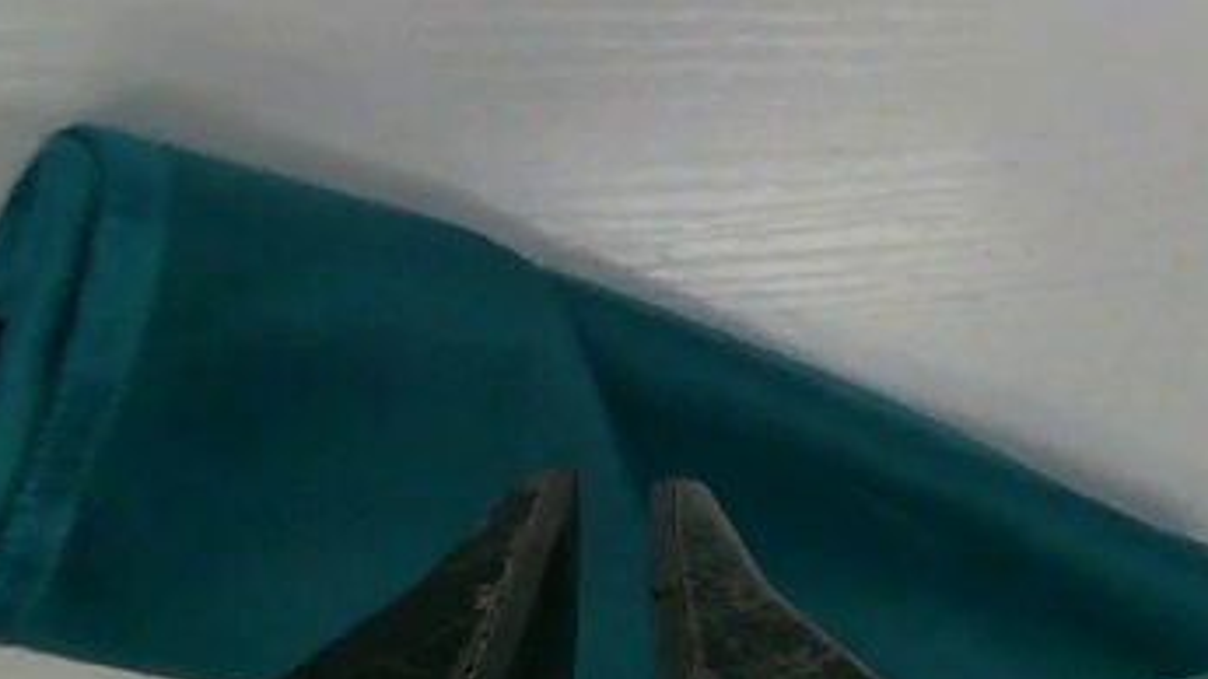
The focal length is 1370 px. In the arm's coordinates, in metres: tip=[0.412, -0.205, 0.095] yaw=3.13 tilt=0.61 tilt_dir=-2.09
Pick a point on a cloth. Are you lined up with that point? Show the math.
Cloth: pixel (229, 390)
Going straight down, the gripper lands at: (486, 314)
Error right in the picture ≈ -0.039 m
Error up in the picture ≈ -0.003 m
Picture right, in the arm's axes = (cos(yaw), sin(yaw)) = (cos(3.13), sin(3.13)) = (-1.000, 0.012)
Picture up, in the arm's axes = (-sin(yaw), cos(yaw)) = (-0.012, -1.000)
Move = error right × picture right + error up × picture up = -0.039 × (-1.000, 0.012) + (-0.003) × (-0.012, -1.000) = (0.039, 0.003) m
New position = tip + move = (0.412, -0.205) + (0.039, 0.003) = (0.451, -0.202) m
Length of the move = √(0.039² + 0.003²) = 0.039 m
Lined up (within 0.02 m)? 0.039 ≥ 0.02, so no
